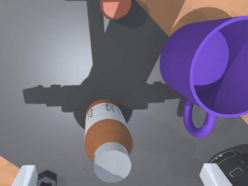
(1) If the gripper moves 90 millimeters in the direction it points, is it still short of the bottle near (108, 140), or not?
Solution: No
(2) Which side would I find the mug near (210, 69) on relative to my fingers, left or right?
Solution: Right
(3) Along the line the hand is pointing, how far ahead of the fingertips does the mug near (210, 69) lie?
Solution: ~144 millimeters
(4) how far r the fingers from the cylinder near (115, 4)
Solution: ~158 millimeters
